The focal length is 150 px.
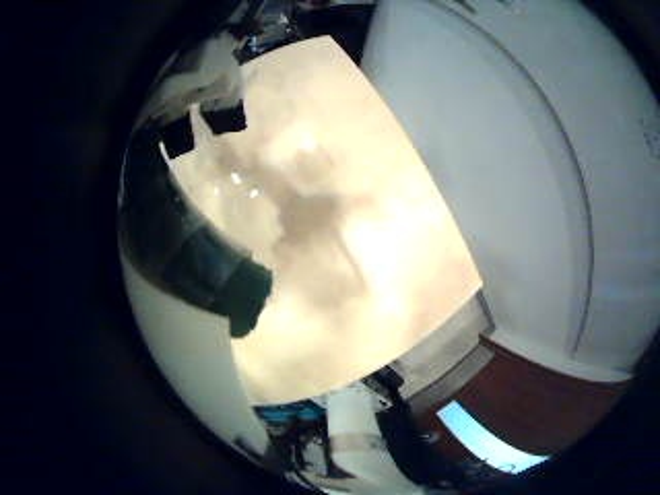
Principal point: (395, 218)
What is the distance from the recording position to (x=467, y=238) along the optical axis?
3.132 feet

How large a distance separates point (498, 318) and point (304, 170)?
1.57m

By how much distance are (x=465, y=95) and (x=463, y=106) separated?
0.153ft

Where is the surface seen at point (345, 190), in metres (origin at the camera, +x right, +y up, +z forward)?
(-0.073, 0.039, 0.215)

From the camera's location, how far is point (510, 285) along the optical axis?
30.10 inches

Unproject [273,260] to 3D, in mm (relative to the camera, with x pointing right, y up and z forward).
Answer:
(-168, -59, 172)

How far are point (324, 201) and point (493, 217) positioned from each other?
0.77m

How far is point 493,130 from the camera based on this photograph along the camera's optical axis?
48.8cm

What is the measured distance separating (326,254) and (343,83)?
31.6cm

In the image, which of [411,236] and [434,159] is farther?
[434,159]

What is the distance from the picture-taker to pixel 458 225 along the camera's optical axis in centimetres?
96.8

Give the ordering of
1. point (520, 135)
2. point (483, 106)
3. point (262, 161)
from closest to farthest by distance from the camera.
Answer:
1. point (262, 161)
2. point (520, 135)
3. point (483, 106)

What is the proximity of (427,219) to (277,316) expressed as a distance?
27.7 centimetres

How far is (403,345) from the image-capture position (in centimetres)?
21.1

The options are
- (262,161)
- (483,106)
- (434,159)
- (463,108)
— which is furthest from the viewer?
(434,159)

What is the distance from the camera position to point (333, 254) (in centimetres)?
20.0

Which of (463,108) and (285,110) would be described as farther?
(463,108)

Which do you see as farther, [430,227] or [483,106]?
[483,106]

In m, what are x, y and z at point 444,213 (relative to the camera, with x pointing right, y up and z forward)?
(0.084, 0.008, 0.261)

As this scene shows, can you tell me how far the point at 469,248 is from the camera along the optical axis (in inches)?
38.39

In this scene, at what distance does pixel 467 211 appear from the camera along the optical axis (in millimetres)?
846

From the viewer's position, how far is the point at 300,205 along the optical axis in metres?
0.19

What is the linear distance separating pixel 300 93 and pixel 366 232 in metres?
0.28
